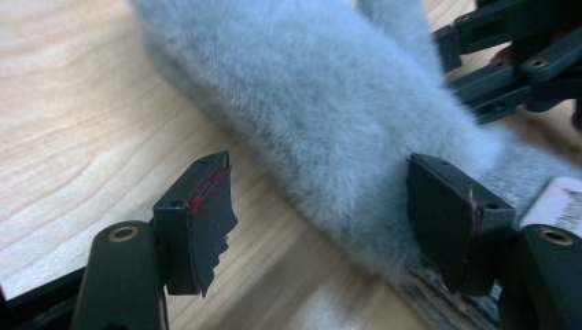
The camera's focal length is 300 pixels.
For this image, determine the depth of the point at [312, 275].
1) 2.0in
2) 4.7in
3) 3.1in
2)
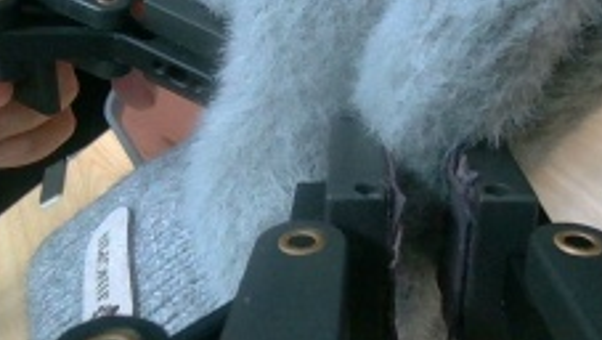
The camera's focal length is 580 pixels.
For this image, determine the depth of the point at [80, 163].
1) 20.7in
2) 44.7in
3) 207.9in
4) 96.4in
1)
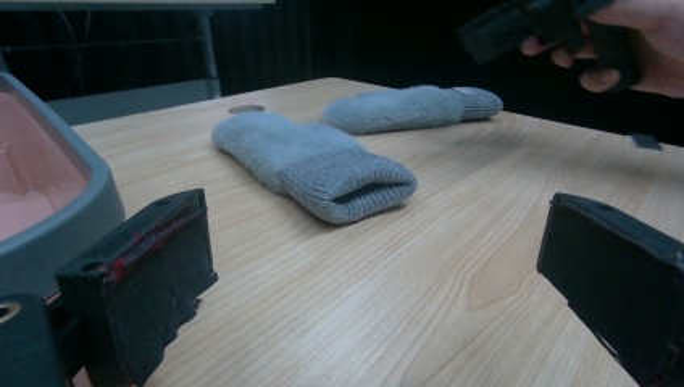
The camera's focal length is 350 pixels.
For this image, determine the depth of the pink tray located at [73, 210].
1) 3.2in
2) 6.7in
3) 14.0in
1)
